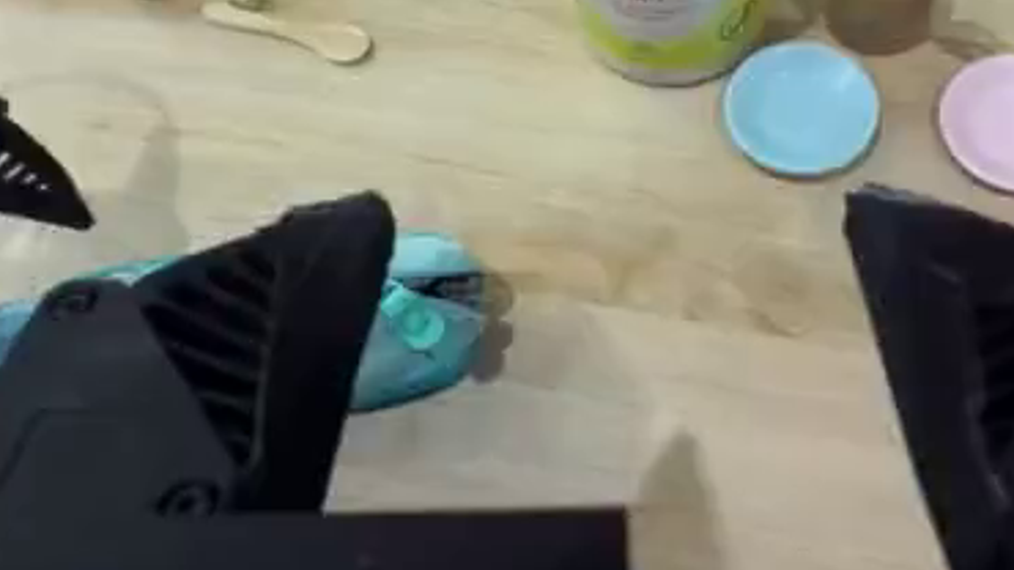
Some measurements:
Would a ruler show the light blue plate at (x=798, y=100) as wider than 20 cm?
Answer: no
